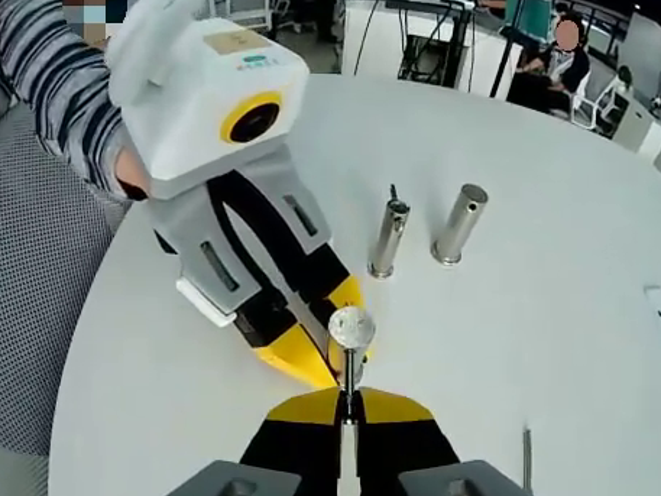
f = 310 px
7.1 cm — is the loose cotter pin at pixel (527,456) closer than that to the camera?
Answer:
Nope.
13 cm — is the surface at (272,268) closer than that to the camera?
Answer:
Nope.
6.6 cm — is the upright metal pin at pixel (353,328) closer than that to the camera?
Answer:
Nope.
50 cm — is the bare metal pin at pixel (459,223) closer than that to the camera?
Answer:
Yep.
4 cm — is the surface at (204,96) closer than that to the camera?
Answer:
Nope.
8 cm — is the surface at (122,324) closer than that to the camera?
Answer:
Nope.
